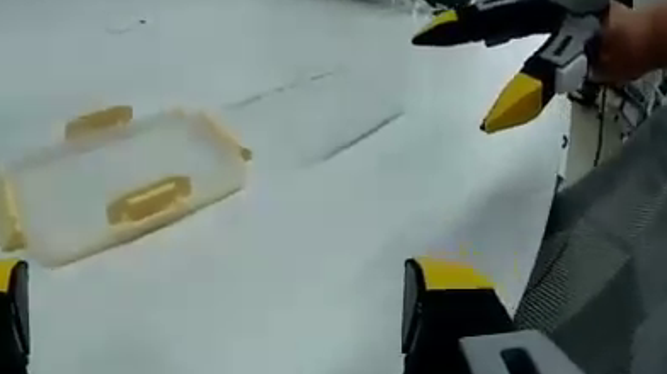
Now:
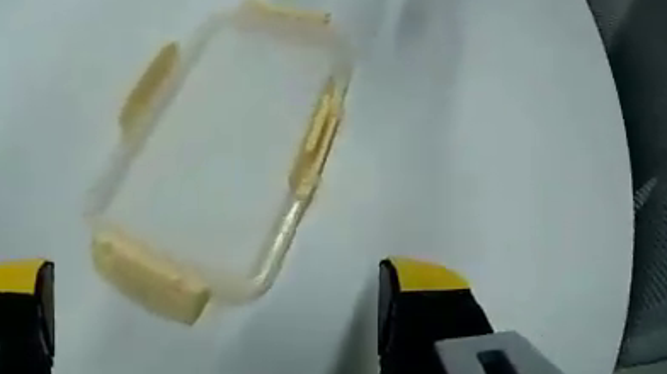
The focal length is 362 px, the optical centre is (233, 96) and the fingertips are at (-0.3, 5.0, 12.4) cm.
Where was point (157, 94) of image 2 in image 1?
[102, 130]
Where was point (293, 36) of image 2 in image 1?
[215, 150]
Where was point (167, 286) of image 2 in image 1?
[10, 221]
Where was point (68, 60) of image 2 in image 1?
[84, 85]
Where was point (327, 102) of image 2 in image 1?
[169, 188]
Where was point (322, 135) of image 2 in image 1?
[153, 203]
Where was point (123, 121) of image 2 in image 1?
[67, 130]
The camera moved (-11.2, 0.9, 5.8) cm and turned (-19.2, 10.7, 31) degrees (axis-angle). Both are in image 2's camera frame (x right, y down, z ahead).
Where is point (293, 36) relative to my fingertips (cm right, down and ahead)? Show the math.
Match in image 1: (215, 150)
Lens distortion: small
Corrected for the turn = (215, 150) rotated by (19.2, -10.7, -31) degrees = (147, 53)
Shift in x = 147 − 293 = -146 px
Pixels from centre = 147 − 233 = -86 px
Depth = (focal length × move right − pixels from centre × move ahead) / shift = (362 × (-11.2) − (-86) × 5.8) / (-146) = (-4054.4 − (-498.8)) / (-146) = -3555.6 / (-146) = 24.4 cm
Right of the camera = (x − centre x) × depth / focal length = (293 − 233) × 24.4 / 362 = 4.0 cm
Down from the camera = (y − centre y) × depth / focal length = (36 − 96) × 24.4 / 362 = -4.0 cm
Offset = (right, down, depth) − fingertips = (4.0, -4.0, 24.4) − (-0.3, 5.0, 12.4) = (4.3, -9.0, 12.0) cm
Is that point where the fingertips would close? no
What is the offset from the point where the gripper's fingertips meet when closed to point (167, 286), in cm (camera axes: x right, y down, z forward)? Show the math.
Match in image 1: (10, 221)
Lens distortion: too large to triangulate
Estimated depth ≈ 15.3 cm
Right of the camera ≈ -3.1 cm
Down from the camera ≈ 9.1 cm
Offset = (right, down, depth) − fingertips = (-3.1, 9.1, 15.3) − (-0.3, 5.0, 12.4) = (-2.8, 4.1, 2.9) cm
Is that point where the fingertips would close? no
